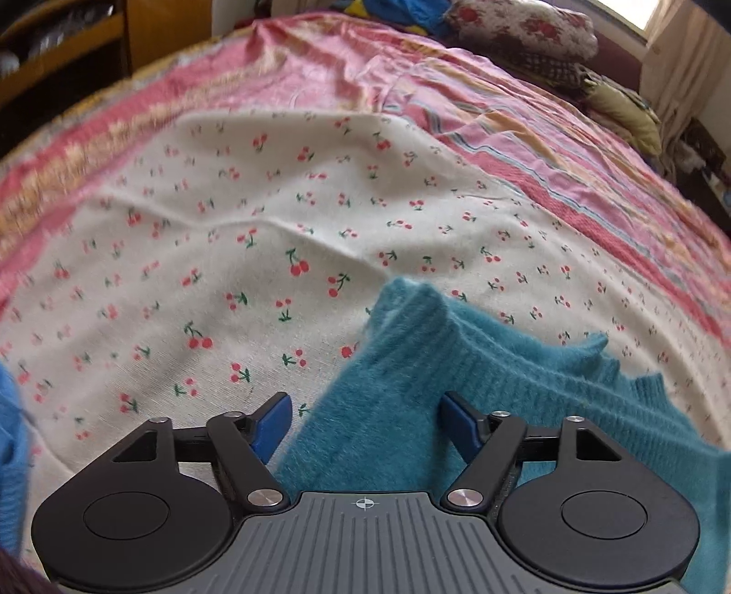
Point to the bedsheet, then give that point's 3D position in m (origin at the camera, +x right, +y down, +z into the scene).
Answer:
(273, 238), at (-0.058, -0.048, 0.205)

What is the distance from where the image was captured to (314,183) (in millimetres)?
240

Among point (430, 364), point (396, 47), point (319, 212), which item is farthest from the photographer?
point (396, 47)

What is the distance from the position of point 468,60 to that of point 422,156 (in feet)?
2.111

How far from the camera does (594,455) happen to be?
0.068m

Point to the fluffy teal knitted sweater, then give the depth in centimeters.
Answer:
(458, 385), 13.3 centimeters

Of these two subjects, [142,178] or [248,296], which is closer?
[248,296]

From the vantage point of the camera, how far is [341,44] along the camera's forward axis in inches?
20.34

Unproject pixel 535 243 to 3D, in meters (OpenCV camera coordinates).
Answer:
(0.156, -0.066, 0.283)

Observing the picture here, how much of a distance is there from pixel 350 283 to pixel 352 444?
0.127 meters

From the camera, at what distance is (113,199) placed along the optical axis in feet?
0.718

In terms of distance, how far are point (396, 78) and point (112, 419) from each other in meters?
0.546

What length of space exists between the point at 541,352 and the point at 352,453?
0.487ft

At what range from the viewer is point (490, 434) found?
8.5 cm

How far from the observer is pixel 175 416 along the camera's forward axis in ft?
0.503

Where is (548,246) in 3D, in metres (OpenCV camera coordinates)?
(0.175, -0.067, 0.290)

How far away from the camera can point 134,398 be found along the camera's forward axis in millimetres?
151

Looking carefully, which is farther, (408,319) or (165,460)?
(408,319)

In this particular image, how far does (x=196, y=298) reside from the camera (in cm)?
18.1
